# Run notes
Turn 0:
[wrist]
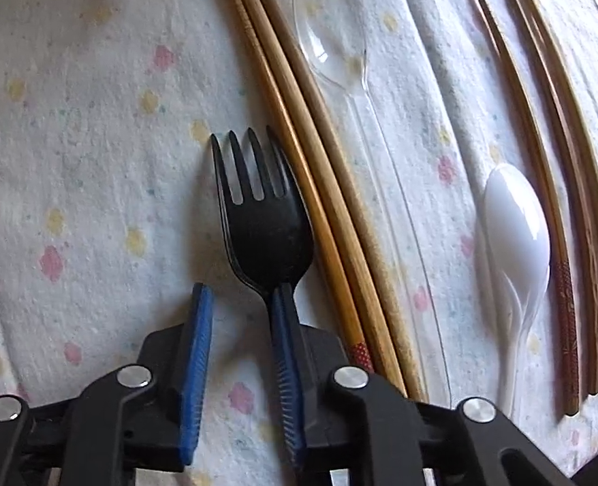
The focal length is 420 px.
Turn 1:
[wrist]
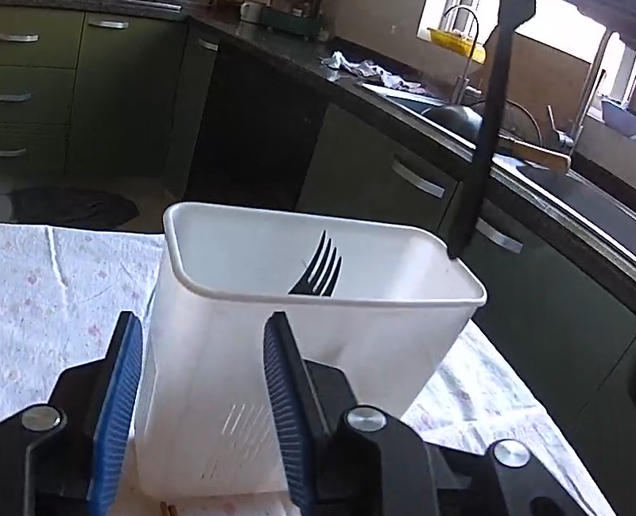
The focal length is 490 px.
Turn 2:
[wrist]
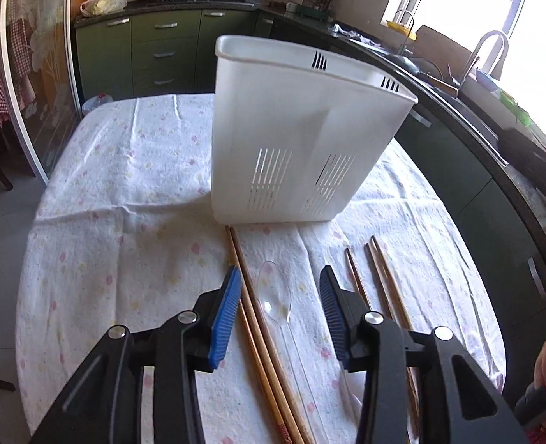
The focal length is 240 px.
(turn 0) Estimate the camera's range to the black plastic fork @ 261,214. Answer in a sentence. It's 12.8 cm away.
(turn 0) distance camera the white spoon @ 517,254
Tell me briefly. Close to 15.1 cm.
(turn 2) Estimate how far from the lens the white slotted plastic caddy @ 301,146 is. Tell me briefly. Roughly 16.0 cm from the viewpoint.
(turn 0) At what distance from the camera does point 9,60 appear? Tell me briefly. About 11.4 cm from the camera.
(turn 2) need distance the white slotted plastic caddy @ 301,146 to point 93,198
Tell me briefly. Just about 22.7 cm.
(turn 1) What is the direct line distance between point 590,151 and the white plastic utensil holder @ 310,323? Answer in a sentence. My estimate is 122.5 cm.
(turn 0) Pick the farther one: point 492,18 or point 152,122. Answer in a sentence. That would be point 492,18.
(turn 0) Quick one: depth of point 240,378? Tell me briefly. Close to 13.1 cm.
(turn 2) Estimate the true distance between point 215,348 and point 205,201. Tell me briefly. Looks like 18.7 cm.
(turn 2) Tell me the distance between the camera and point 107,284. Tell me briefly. Depth: 16.6 cm.
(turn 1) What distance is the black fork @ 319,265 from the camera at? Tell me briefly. Maybe 22.7 cm.
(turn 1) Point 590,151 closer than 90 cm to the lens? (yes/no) no
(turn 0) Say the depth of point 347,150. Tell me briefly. Maybe 14.4 cm.
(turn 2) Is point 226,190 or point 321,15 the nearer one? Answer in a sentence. Point 226,190 is closer to the camera.
